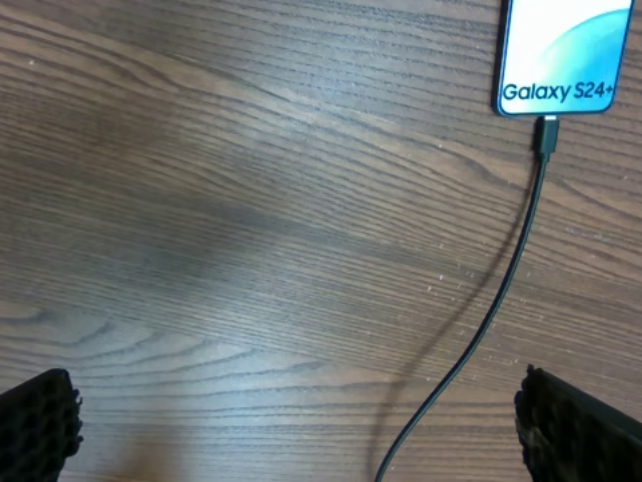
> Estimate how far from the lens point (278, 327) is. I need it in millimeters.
About 289 millimeters
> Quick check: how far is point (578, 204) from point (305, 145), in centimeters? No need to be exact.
About 19 centimeters
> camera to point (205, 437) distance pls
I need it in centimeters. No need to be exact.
About 31 centimeters
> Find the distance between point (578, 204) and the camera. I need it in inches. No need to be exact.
About 12 inches
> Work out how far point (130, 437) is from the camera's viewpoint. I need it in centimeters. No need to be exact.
About 29 centimeters
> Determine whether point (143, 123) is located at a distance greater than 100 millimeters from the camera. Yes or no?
Yes
